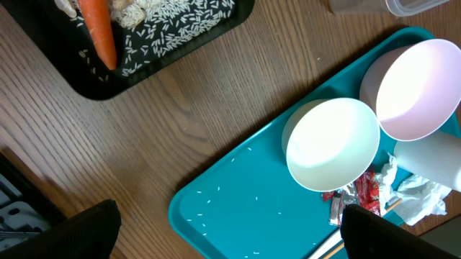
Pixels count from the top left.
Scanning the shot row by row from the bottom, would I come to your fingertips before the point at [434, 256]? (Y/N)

N

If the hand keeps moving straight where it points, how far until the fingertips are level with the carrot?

16.0 cm

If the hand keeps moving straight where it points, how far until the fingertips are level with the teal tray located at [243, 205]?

18.0 cm

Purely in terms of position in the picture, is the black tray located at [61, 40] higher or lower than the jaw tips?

higher

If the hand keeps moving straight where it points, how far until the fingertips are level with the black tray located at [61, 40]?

16.6 cm

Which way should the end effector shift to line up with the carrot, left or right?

left

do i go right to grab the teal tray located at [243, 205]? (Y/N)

Y

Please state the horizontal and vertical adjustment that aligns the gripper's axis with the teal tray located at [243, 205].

right by 1.8 cm; down by 17.0 cm

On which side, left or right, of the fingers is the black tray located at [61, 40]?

left

